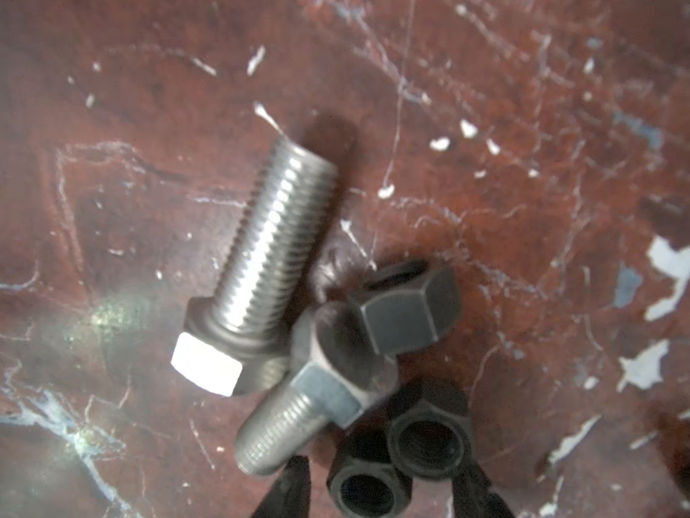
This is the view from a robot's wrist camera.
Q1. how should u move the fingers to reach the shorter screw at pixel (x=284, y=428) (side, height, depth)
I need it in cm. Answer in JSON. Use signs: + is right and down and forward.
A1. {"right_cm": -2.1, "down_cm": -2.7, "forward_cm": -1.1}

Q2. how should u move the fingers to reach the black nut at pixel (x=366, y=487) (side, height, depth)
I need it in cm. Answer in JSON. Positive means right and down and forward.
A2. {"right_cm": -0.4, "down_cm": 0.2, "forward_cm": -0.4}

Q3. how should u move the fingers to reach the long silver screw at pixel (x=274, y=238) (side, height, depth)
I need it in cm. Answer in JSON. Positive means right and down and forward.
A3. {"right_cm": -2.2, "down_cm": -6.4, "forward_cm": 0.1}

